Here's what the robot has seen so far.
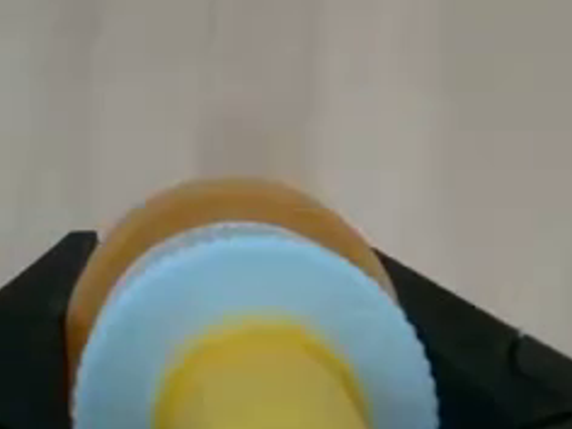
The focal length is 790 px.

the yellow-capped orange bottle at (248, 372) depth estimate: 6.4 cm
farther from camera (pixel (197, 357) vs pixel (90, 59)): pixel (90, 59)
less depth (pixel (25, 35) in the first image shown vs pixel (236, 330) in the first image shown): pixel (236, 330) in the first image shown
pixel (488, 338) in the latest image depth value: 8.0 cm
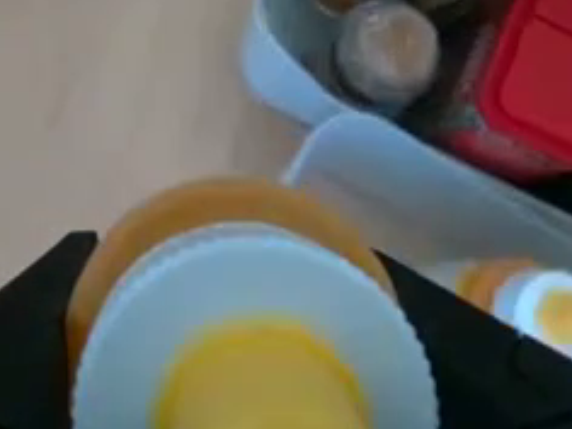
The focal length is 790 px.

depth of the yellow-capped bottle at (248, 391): 6.2 cm
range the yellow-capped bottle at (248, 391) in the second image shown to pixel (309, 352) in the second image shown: 0.8 cm
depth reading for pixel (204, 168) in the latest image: 33.0 cm
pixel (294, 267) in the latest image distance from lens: 7.2 cm
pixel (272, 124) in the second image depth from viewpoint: 33.8 cm
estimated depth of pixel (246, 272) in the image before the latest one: 7.1 cm
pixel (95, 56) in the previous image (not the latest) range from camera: 31.0 cm
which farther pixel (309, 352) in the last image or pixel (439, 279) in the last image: pixel (439, 279) in the last image
